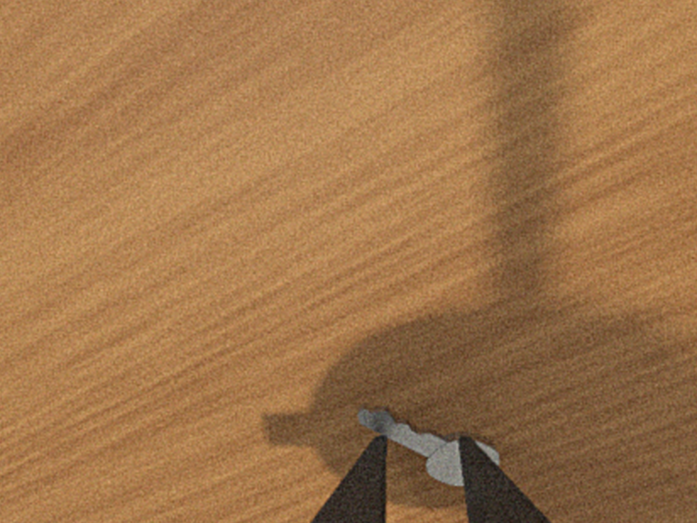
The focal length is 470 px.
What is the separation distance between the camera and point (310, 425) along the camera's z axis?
0.450ft

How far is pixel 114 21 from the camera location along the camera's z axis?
0.086 meters

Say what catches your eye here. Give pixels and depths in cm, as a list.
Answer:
- key [425, 442]: 13.6 cm

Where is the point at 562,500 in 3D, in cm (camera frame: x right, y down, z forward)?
(7.3, 8.2, 15.3)

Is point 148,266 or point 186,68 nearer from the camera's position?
point 186,68

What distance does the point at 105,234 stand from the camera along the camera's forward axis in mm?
107

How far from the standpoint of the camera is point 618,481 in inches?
5.77

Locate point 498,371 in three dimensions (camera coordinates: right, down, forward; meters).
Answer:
(0.041, 0.030, 0.124)

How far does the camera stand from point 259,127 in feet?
0.308

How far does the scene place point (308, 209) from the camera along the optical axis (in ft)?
0.335

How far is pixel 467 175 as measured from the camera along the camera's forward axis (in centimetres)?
9.7

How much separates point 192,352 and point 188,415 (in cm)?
2.5

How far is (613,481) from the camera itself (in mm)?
147

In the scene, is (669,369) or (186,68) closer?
(186,68)

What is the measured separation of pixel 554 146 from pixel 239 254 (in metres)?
0.072

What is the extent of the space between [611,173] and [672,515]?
0.138 meters

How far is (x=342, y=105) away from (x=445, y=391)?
81 millimetres
